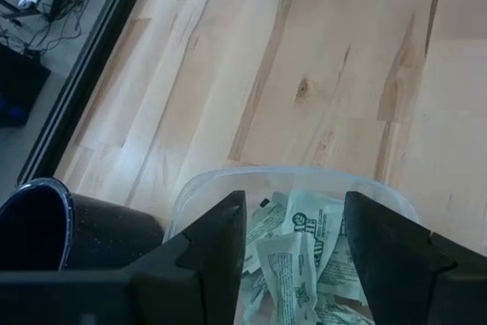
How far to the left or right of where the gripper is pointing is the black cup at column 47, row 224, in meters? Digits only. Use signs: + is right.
-0.173
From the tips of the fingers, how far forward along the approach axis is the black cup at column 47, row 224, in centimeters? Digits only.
10.5
